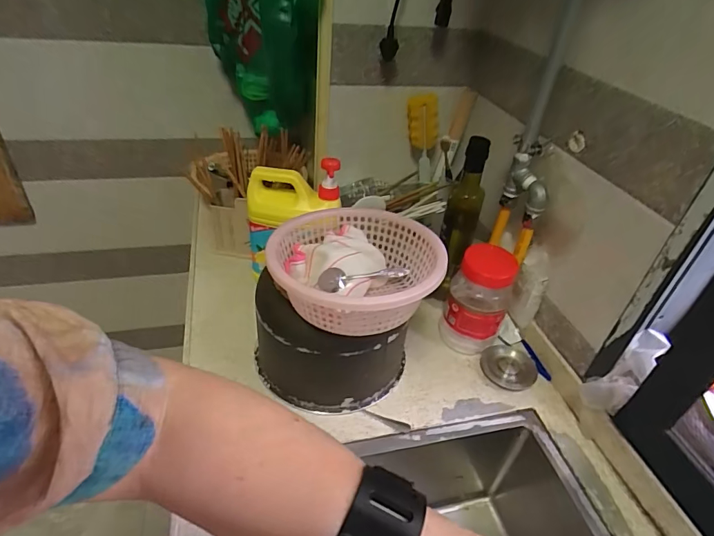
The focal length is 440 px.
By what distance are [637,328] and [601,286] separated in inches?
3.64

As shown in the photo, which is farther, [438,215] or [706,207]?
[438,215]

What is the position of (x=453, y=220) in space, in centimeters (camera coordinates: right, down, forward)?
(15.8, -7.7, 72.1)

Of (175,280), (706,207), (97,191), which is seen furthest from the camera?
(175,280)

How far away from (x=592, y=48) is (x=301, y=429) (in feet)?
1.828

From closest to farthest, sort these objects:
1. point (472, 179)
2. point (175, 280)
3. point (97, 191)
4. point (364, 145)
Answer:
1. point (472, 179)
2. point (364, 145)
3. point (97, 191)
4. point (175, 280)

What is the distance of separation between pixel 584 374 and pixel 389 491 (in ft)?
1.611

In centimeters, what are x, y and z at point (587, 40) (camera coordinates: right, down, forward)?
(27.7, -27.3, 53.0)

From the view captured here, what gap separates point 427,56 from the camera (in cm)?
78.5

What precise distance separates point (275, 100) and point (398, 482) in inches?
30.19

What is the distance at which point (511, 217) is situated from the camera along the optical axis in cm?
70.0

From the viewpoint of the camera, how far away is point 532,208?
0.625 m

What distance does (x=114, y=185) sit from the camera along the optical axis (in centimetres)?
101.5

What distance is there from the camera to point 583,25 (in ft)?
1.715

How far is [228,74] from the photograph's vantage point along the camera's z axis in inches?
35.10

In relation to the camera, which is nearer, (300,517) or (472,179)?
(300,517)

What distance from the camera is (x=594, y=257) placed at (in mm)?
598

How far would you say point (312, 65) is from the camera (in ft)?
2.460

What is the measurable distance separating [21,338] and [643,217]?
1.974 ft

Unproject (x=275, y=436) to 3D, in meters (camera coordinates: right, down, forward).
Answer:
(-0.041, 0.085, 0.222)

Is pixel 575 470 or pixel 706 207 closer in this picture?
pixel 706 207

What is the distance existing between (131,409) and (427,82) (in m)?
0.747

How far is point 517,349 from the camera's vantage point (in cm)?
70.7
